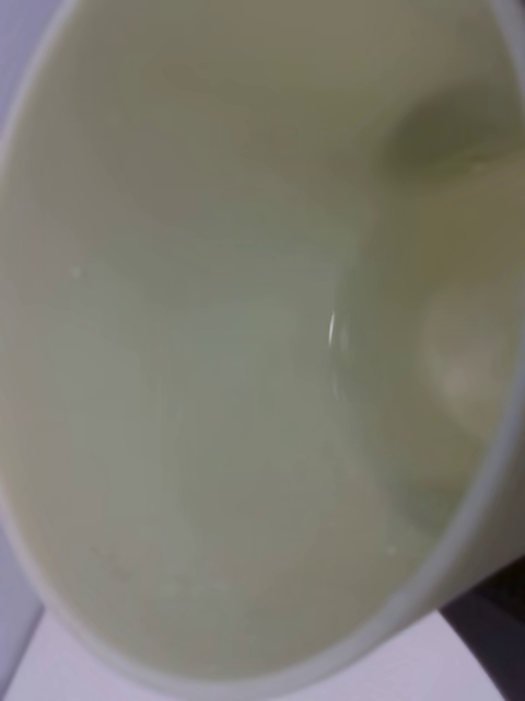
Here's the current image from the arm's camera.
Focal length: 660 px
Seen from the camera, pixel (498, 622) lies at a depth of 9 centimeters.
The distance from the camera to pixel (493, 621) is 9 centimeters.
